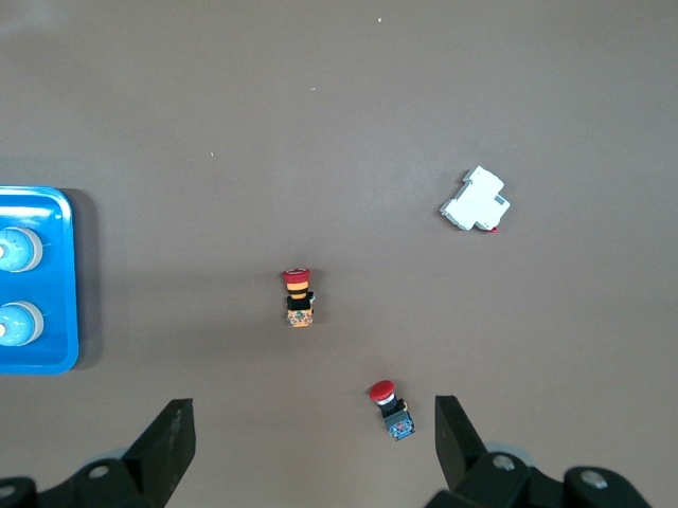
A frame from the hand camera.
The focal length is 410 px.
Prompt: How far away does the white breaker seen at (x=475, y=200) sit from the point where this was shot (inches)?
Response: Approx. 21.3 inches.

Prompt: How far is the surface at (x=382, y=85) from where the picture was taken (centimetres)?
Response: Approx. 56.1 centimetres.

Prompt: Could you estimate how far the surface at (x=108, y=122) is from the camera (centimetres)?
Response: Approx. 57.0 centimetres.

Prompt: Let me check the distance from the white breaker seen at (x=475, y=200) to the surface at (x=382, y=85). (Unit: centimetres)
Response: Approx. 20.2 centimetres.

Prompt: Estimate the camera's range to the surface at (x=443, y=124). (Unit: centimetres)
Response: Approx. 56.5 centimetres.

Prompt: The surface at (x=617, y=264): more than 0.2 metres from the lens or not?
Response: Yep.

